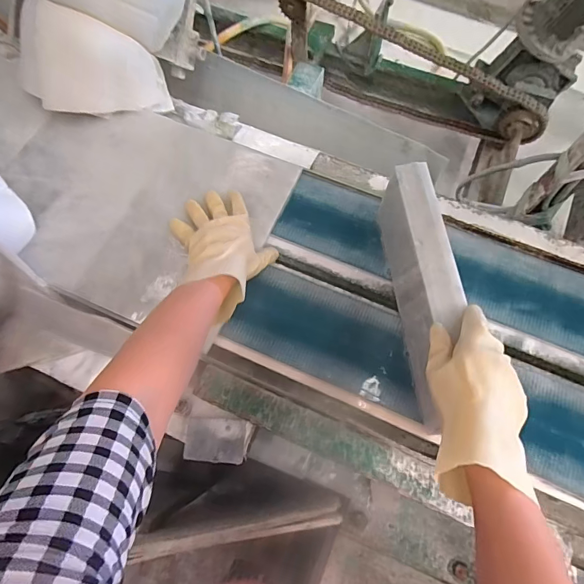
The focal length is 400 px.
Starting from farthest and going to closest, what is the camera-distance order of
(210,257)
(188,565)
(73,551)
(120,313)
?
(188,565) → (120,313) → (210,257) → (73,551)

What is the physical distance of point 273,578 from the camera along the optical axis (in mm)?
991

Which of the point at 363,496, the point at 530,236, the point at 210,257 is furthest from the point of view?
the point at 363,496

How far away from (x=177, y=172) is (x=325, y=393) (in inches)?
14.86

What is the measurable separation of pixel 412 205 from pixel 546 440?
0.314 meters

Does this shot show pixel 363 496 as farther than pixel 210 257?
Yes

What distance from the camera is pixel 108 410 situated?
0.842ft

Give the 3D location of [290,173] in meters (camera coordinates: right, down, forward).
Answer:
(-0.003, -0.177, 0.593)

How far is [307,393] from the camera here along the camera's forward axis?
480 millimetres

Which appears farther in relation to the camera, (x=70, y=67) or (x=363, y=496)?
(x=363, y=496)

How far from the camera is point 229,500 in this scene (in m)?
1.088

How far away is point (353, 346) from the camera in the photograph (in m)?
0.500

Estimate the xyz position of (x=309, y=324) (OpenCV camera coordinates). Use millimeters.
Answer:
(23, 42, 510)

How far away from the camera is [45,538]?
0.600 feet

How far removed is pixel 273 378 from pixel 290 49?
130.0 centimetres

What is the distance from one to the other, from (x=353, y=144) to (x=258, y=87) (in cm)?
21.3

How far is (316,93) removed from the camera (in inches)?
35.91

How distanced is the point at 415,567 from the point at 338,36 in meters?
1.985

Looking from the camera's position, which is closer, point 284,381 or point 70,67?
point 284,381

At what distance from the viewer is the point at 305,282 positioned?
532 mm

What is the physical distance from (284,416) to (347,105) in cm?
156.0

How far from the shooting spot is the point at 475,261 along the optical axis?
1.790ft

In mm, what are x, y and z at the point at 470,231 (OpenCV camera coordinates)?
(251, -85, 558)
